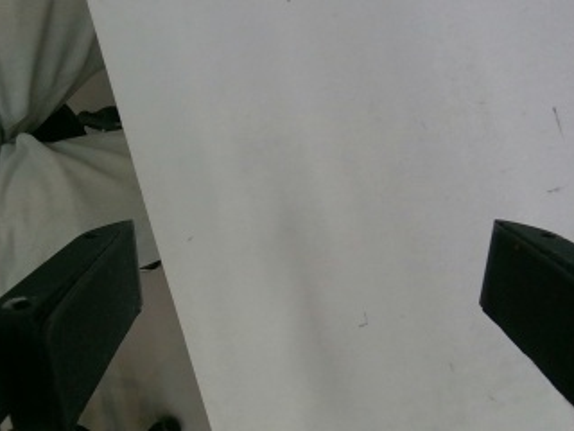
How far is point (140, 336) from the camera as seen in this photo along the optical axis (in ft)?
2.85

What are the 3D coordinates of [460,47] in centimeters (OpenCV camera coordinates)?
(9.9, -9.6, 22.4)

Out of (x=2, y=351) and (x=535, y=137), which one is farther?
(x=535, y=137)

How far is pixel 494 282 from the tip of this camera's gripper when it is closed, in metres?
0.05

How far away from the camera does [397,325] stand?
0.22 metres

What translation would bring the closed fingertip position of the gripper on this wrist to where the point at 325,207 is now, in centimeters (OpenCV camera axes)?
(1.7, -1.1, 11.0)

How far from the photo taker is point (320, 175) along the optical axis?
0.733 ft

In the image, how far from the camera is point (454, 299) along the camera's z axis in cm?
22.0

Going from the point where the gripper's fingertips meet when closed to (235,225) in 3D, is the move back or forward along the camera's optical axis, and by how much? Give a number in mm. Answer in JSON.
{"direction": "forward", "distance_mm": 111}

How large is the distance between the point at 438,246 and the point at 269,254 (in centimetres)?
9.5

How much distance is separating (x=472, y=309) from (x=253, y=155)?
0.492 feet

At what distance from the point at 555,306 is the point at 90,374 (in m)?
0.09

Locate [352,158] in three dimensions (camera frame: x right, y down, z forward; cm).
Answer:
(3.7, -3.2, 22.3)

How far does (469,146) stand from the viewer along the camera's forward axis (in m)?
0.22

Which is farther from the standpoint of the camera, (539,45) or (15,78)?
(15,78)

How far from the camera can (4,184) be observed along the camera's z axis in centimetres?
34.9

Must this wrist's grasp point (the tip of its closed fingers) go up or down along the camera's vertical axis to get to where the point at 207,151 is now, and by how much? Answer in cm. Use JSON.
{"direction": "up", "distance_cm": 4.3}

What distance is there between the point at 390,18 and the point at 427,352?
191mm

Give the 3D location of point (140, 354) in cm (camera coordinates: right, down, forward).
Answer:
(-33.1, 31.5, 87.0)

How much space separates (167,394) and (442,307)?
0.82 metres

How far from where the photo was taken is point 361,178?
8.78 inches

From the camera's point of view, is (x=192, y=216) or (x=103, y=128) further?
(x=103, y=128)

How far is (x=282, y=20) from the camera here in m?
0.23

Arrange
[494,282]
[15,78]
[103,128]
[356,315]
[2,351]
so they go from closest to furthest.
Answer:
[2,351] < [494,282] < [356,315] < [15,78] < [103,128]

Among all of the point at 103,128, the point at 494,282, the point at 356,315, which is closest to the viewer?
the point at 494,282

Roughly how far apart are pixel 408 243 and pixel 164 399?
84.1cm

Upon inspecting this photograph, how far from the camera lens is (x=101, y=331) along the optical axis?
7.7 cm
